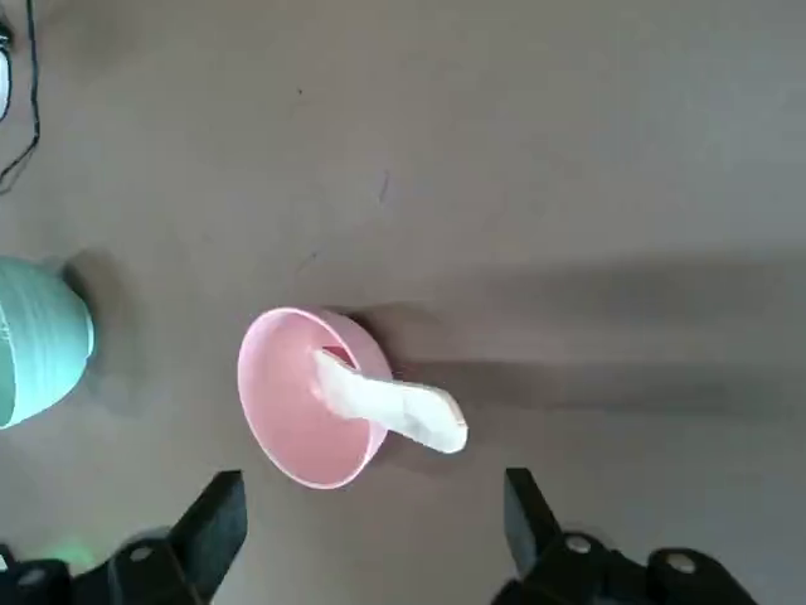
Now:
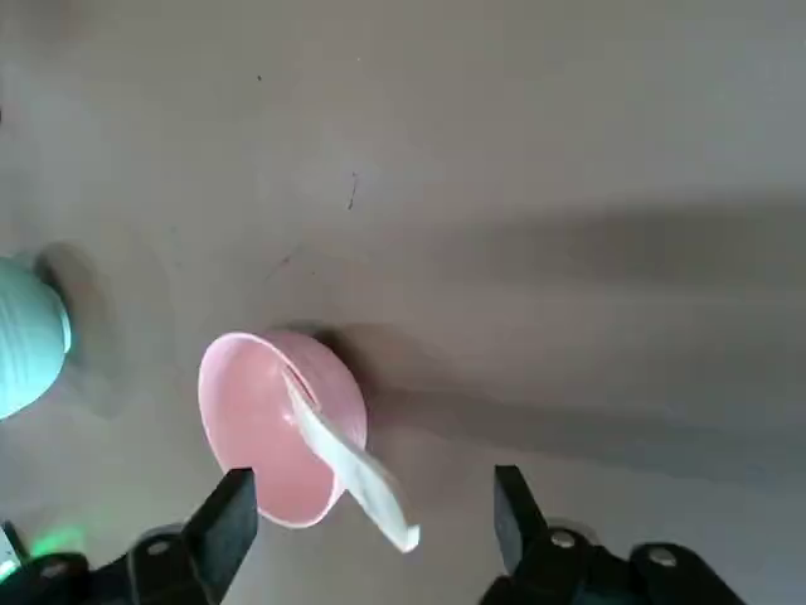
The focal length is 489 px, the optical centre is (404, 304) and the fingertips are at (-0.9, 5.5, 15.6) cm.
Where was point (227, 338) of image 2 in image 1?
[271, 313]
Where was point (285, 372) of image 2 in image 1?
[319, 346]
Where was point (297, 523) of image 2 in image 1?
[328, 484]
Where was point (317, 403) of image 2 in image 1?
[355, 365]
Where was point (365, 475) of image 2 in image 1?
[411, 399]
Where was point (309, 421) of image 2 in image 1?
[344, 383]
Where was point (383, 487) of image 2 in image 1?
[433, 396]
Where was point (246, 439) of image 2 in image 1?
[279, 411]
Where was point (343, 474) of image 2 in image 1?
[383, 418]
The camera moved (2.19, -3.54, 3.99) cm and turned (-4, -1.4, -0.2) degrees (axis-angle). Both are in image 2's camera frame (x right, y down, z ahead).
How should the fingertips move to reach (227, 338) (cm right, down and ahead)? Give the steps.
Match in image 1: (271, 313)
Lens distortion: small
Without the rotation = (271, 313) rotated by (4, 1.4, 0.2) degrees = (284, 278)
Disparity in y = 278 - 338 = -60 px
Pixels from centre = 278 - 304 = -26 px
Depth = (focal length * move down - pixels from centre * move ahead) / disparity = (489 * (-3.54) - (-26) * 3.99) / (-60) = (-1731.06 - (-103.74)) / (-60) = -1627.32 / (-60) = 27.1 cm
Right of the camera = (x - centre x) * depth / focal length = (227 - 404) * 27.1 / 489 = -9.8 cm
Down from the camera = (y - centre y) * depth / focal length = (338 - 304) * 27.1 / 489 = 1.9 cm
From the fingertips = (right, down, depth) - fingertips = (-9.8, 1.9, 27.1) - (-0.9, 5.5, 15.6) = (-8.9, -3.6, 11.5) cm
Is that point where the fingertips would close? no
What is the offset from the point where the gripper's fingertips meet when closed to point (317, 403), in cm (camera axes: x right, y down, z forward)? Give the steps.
Match in image 1: (355, 365)
Lens distortion: small
Without the rotation = (355, 365) rotated by (4, 1.4, 0.2) degrees = (367, 330)
Disparity in y = 330 - 403 = -73 px
Pixels from centre = 330 - 304 = 26 px
Depth = (focal length * move down - pixels from centre * move ahead) / disparity = (489 * (-3.54) - 26 * 3.99) / (-73) = (-1731.06 - 103.74) / (-73) = -1834.8 / (-73) = 25.1 cm
Right of the camera = (x - centre x) * depth / focal length = (317 - 404) * 25.1 / 489 = -4.5 cm
Down from the camera = (y - centre y) * depth / focal length = (403 - 304) * 25.1 / 489 = 5.1 cm
From the fingertips = (right, down, depth) - fingertips = (-4.5, 5.1, 25.1) - (-0.9, 5.5, 15.6) = (-3.6, -0.4, 9.5) cm
Is that point where the fingertips would close? no
